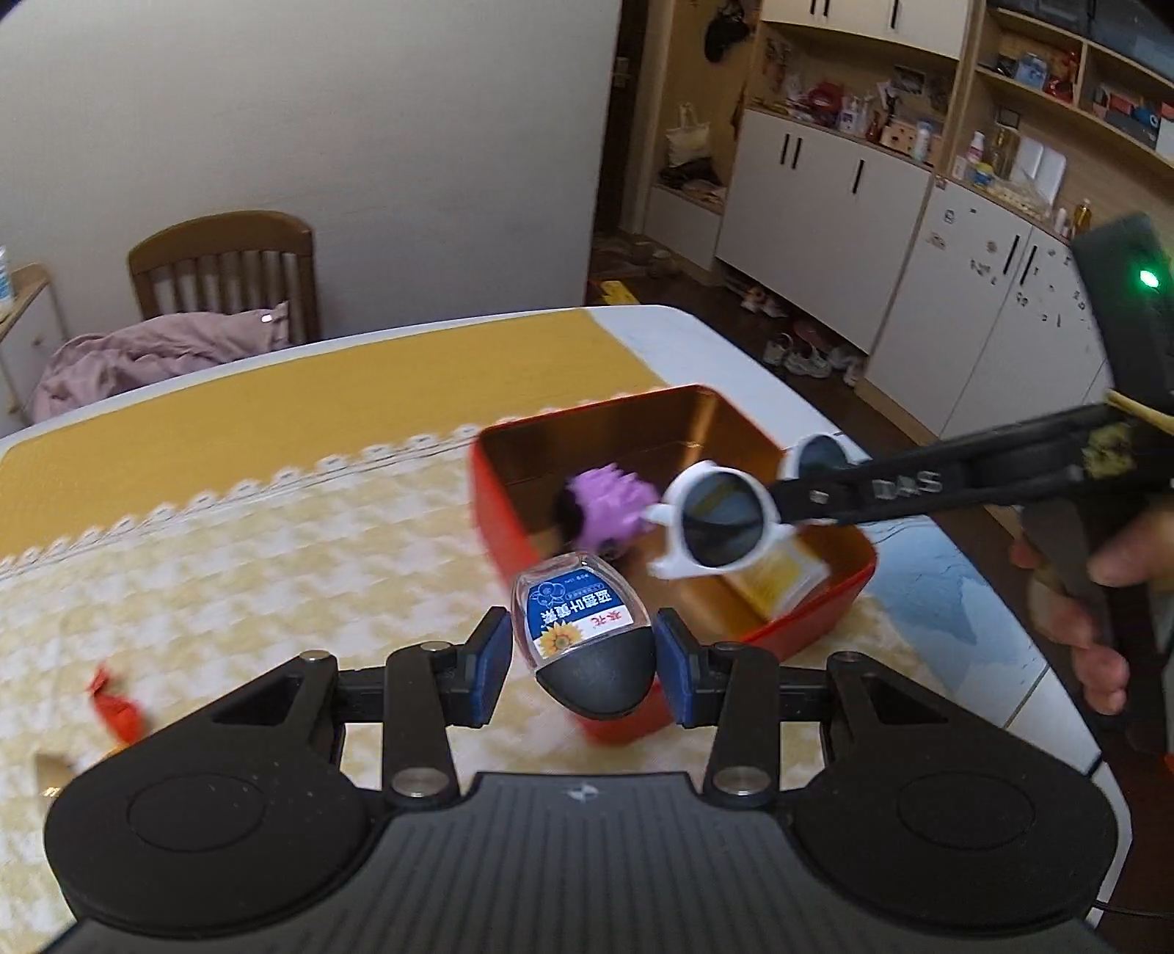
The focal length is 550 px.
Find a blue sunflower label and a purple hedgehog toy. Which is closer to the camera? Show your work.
Blue sunflower label: at (572, 607), depth ~ 14.6 cm
Purple hedgehog toy: at (601, 505), depth ~ 30.7 cm
Depths: 14.6 < 30.7
Closer to the camera: blue sunflower label
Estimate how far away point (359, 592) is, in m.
0.30
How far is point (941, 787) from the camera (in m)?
0.05
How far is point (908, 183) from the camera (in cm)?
149.9
